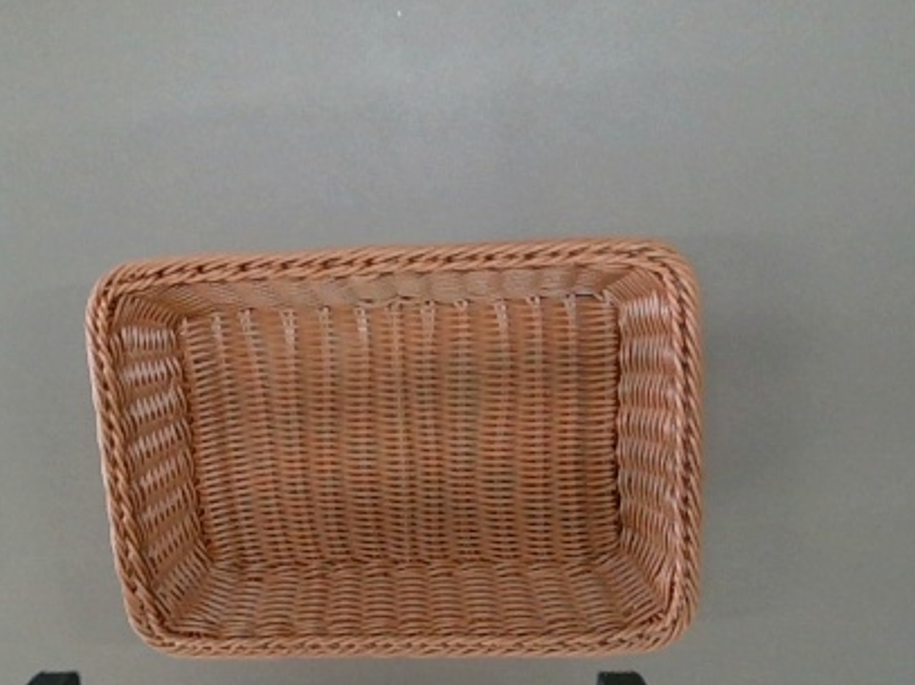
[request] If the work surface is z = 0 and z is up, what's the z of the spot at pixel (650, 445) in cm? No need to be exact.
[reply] ~3 centimetres
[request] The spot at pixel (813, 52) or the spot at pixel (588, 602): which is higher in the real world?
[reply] The spot at pixel (588, 602)
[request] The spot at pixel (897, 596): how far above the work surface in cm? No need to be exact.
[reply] ~0 centimetres
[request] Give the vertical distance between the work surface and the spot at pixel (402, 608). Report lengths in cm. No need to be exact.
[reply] ~3 centimetres
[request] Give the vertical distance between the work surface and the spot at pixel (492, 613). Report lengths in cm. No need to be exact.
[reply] ~4 centimetres
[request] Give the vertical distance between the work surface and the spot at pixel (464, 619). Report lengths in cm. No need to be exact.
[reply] ~4 centimetres
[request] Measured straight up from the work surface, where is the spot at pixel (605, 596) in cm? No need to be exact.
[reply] ~3 centimetres
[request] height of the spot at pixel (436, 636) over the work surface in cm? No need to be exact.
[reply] ~5 centimetres
